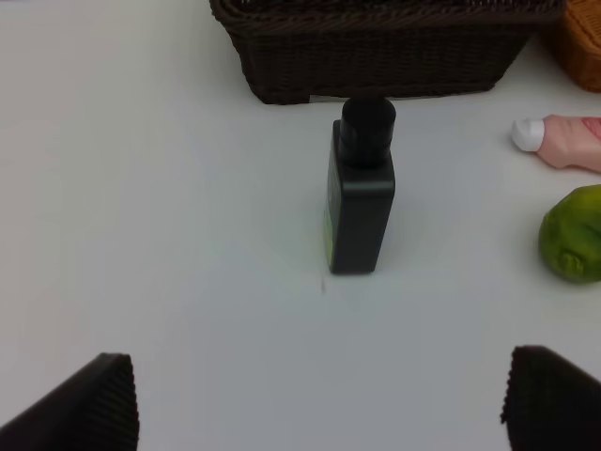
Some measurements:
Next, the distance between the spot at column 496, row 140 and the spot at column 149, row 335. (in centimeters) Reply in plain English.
That's roughly 33.4 cm.
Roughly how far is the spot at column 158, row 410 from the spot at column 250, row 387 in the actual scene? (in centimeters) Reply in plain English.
Looks like 5.8 cm.
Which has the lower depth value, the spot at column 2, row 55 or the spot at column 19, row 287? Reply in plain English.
The spot at column 19, row 287 is in front.
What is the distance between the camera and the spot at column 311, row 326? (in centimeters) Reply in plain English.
39.4 cm or so.
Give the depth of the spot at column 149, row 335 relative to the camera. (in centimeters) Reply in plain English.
It's about 38.5 cm away.
